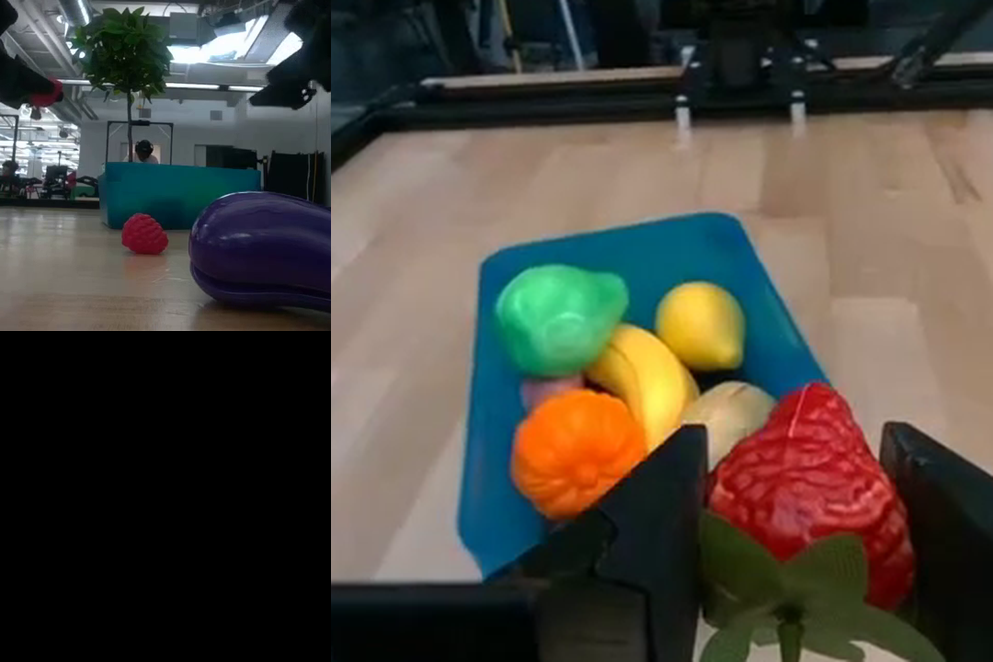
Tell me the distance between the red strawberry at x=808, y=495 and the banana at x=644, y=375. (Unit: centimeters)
About 21.4 cm
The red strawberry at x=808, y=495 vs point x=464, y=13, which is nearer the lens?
The red strawberry at x=808, y=495
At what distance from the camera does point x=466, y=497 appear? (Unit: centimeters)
About 20.9 cm
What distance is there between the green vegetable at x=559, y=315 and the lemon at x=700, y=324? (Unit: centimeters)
About 6.5 cm
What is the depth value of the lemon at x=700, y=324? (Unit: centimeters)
About 30.7 cm
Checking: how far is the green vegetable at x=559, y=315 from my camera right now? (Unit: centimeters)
About 28.0 cm
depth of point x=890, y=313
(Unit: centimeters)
About 36.2 cm
